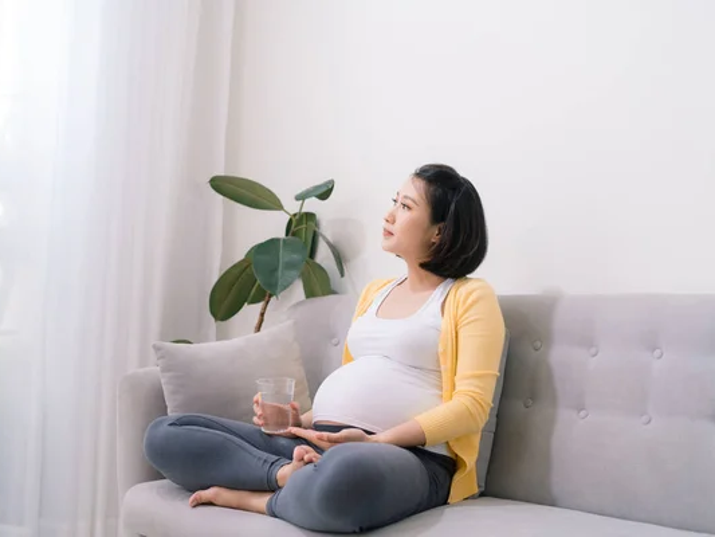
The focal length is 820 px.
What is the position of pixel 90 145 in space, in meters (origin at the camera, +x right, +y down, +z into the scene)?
(-0.86, -0.39, 2.63)

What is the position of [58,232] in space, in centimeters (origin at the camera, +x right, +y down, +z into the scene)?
(-93, -11, 255)

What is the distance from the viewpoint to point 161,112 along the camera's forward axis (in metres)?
2.84

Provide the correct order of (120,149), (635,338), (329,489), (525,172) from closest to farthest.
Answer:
(329,489)
(635,338)
(525,172)
(120,149)

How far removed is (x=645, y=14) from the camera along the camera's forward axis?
2.08 metres

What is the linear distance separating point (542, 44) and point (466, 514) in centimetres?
131

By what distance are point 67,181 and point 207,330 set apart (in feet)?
2.56

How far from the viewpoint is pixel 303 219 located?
2792 mm

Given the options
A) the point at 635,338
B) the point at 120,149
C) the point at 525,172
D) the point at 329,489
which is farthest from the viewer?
the point at 120,149

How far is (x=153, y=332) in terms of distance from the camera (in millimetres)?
2804

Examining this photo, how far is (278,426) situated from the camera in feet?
5.48

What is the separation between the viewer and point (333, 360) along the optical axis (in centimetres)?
223

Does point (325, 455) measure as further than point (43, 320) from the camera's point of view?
No

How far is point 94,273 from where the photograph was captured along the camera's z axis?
2632mm

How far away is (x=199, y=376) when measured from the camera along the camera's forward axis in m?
1.96

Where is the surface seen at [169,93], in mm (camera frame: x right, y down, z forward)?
(-658, -613, 2869)

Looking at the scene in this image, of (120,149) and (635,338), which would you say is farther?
(120,149)

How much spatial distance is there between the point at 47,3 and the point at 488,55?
1359 mm

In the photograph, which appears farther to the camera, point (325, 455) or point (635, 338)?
point (635, 338)

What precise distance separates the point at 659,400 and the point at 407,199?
0.75 meters

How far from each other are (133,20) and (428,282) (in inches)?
57.0

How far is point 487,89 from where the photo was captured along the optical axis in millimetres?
2375

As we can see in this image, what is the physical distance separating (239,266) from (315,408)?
0.96 m
